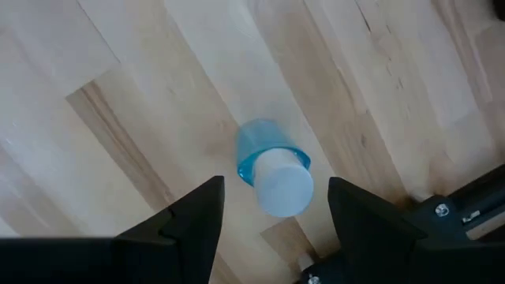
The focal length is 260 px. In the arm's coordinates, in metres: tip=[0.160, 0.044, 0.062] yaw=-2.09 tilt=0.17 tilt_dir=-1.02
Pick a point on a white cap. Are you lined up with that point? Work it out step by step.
White cap: pixel (282, 178)
Going straight down, the gripper lands at: (277, 186)
Error right in the image ≈ 0.001 m
Error up in the image ≈ 0.006 m
Image right, in the arm's axes = (cos(yaw), sin(yaw)) = (cos(-2.09), sin(-2.09)) = (-0.496, -0.868)
Image up, in the arm's axes = (-sin(yaw), cos(yaw)) = (0.868, -0.496)
Move = error right × image right + error up × image up = 0.001 × (-0.496, -0.868) + 0.006 × (0.868, -0.496) = (0.005, -0.004) m
Goal = tip + move = (0.160, 0.044) + (0.005, -0.004) = (0.165, 0.040) m
Length of the move = √(0.005² + (-0.004)²) = 0.006 m
Lined up (within 0.02 m)? 0.006 < 0.02, so yes
